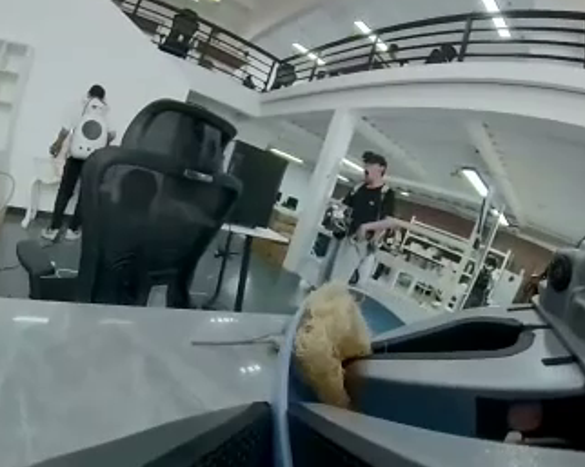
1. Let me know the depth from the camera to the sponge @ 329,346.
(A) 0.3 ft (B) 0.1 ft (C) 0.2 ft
(A) 0.3 ft
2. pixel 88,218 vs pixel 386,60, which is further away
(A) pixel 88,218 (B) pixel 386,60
(B) pixel 386,60
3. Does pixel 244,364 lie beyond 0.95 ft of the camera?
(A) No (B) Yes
(B) Yes
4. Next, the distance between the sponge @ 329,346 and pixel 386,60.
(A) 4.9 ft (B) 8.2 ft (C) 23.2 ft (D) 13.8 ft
(D) 13.8 ft
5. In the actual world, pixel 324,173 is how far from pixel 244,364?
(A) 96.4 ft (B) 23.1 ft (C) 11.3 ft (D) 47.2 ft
(C) 11.3 ft
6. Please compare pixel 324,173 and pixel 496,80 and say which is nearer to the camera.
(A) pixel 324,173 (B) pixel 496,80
(B) pixel 496,80
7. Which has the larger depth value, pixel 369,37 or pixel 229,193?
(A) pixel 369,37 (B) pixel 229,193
(A) pixel 369,37
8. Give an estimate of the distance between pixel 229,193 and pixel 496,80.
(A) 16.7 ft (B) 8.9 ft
(B) 8.9 ft
